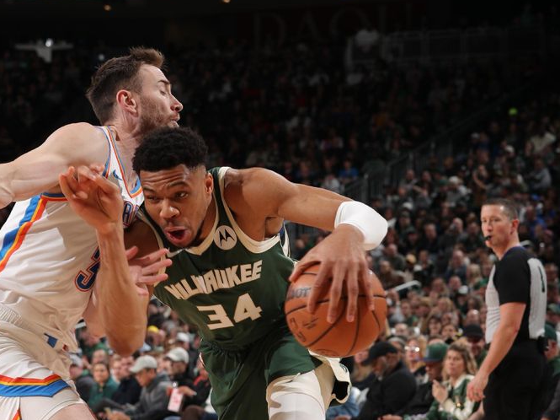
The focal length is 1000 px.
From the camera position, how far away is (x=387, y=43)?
21343mm

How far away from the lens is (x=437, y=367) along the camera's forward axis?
8.26m

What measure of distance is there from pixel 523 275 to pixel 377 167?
1076 cm

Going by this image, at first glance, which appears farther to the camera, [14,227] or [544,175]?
[544,175]

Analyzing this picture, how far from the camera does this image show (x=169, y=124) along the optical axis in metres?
4.50

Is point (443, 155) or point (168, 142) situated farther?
point (443, 155)

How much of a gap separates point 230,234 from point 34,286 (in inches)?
32.6

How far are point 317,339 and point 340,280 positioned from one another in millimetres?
473

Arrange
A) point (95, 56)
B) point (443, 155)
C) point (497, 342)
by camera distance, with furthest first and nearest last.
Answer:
point (95, 56), point (443, 155), point (497, 342)

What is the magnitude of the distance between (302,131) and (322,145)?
1.06m

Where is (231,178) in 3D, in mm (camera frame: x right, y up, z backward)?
(-204, 132, -4184)

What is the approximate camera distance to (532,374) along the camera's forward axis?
6.22 meters

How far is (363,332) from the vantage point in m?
3.47

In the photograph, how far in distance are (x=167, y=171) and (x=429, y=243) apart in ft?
33.8

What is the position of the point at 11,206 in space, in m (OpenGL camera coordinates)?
(-5.27, 0.07, -19.58)

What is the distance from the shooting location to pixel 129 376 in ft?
35.4

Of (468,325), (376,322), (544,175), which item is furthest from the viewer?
(544,175)

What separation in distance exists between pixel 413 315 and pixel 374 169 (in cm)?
601

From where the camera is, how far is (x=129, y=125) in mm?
4468

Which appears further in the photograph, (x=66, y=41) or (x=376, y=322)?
(x=66, y=41)

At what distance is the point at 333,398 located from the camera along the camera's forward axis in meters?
4.53

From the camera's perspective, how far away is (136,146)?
436cm

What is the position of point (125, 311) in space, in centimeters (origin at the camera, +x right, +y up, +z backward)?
(-60, -39, -386)
